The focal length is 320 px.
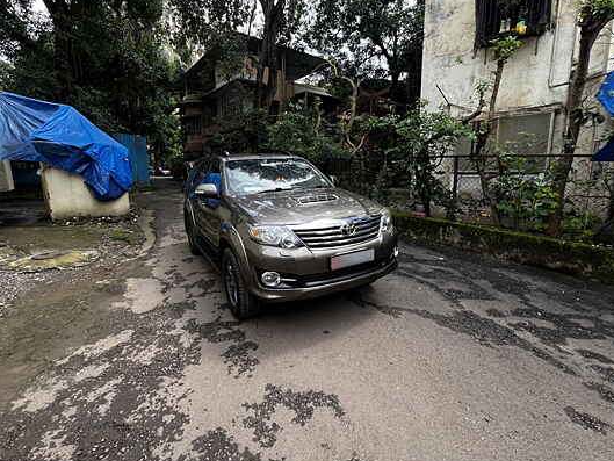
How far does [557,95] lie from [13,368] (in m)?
9.39

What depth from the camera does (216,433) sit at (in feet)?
6.41

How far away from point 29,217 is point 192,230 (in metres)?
6.31

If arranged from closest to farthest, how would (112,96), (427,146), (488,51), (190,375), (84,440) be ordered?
(84,440), (190,375), (427,146), (488,51), (112,96)

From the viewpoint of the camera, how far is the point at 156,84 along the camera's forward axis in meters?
14.2

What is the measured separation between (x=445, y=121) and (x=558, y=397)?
431 centimetres

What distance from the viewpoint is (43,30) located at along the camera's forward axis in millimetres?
11430

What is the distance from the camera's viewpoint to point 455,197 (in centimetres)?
579

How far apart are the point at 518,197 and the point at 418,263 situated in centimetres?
183

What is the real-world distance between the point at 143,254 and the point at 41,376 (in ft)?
11.0

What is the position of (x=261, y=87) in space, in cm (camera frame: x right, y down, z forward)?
(-189, -592, 1278)

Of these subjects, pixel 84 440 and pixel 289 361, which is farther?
pixel 289 361

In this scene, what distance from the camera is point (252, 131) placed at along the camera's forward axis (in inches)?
492

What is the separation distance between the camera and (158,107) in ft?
53.3

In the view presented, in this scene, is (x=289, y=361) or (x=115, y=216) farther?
(x=115, y=216)

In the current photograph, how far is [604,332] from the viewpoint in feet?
10.2

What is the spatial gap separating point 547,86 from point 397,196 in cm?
382

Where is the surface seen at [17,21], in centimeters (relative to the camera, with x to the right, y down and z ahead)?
(-1055, -763, 1083)

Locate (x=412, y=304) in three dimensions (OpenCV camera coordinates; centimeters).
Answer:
(115, 81, 359)

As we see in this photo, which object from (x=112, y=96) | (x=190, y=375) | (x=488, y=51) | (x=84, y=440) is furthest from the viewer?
(x=112, y=96)

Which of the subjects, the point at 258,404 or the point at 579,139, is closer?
the point at 258,404

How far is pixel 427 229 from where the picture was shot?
6.02 meters

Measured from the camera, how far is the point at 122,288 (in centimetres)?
416
